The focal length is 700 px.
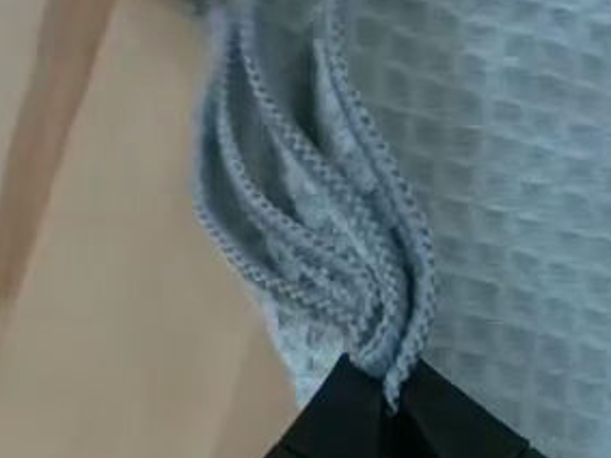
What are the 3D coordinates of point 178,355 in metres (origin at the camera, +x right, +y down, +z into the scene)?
(-0.026, 0.026, 0.142)

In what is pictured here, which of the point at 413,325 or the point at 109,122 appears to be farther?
the point at 109,122

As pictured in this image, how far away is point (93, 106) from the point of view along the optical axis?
0.145 metres

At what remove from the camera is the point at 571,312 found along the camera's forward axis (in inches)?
5.39

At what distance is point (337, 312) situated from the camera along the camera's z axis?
11.3cm

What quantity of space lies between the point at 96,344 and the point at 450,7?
0.317 feet

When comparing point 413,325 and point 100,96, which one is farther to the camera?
point 100,96

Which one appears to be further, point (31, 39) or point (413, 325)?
point (31, 39)

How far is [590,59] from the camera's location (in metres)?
0.142

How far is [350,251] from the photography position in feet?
0.380

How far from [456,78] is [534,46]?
0.70 inches

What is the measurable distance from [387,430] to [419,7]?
0.085 meters

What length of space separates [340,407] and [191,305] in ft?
0.214

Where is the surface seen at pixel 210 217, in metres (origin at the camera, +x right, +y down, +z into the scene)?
(-0.018, -0.002, 0.135)

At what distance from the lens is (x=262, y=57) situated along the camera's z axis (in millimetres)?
132

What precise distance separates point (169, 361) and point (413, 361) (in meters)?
0.060

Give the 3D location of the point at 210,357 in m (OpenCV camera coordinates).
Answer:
(-0.019, 0.026, 0.142)

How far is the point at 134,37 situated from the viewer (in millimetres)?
147

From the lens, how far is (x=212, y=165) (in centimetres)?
14.0

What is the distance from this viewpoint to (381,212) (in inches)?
4.65

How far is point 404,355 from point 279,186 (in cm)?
4.2
